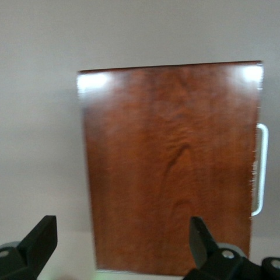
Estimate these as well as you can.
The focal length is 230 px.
Q: What distance is the box at (169, 169) from the camera at in centimeters?
A: Somewhere near 34.1 cm.
Q: What's the as-the-crow-flies distance from the box at (169, 169) to point (9, 85) in centimeters?
A: Just about 47.9 cm.
Q: I need to know which is nearer the camera, point (116, 52) or point (95, 107).
A: Looks like point (95, 107).
